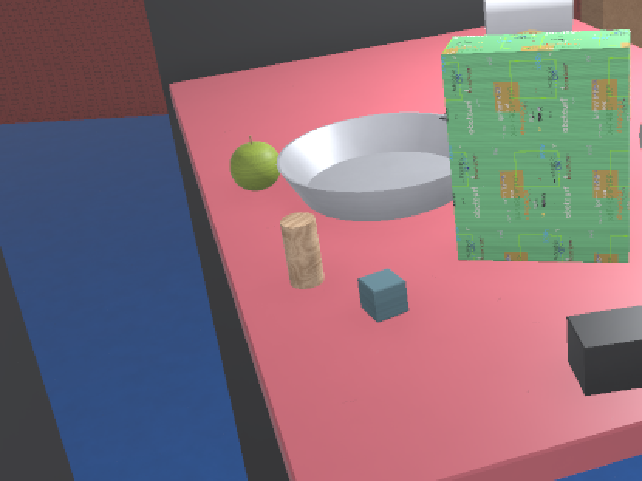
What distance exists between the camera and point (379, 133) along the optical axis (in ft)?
3.907

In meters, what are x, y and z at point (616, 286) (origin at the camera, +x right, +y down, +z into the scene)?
(0.261, 0.041, 0.834)

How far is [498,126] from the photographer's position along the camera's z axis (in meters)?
0.844

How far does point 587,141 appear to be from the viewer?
82.6cm

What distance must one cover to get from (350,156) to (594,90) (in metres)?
0.430

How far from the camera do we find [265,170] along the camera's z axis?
1.112m

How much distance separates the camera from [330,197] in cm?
100.9

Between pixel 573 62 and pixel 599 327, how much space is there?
9.23 inches

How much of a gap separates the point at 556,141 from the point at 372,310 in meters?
0.220

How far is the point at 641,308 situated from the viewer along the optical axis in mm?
720

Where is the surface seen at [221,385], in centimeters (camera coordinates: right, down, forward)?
(-24.8, 36.6, 246.6)

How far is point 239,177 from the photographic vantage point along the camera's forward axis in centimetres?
111.9

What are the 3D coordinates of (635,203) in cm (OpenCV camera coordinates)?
(32.5, -3.8, 97.6)

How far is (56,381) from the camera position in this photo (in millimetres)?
2601

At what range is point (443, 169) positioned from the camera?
3.660 feet
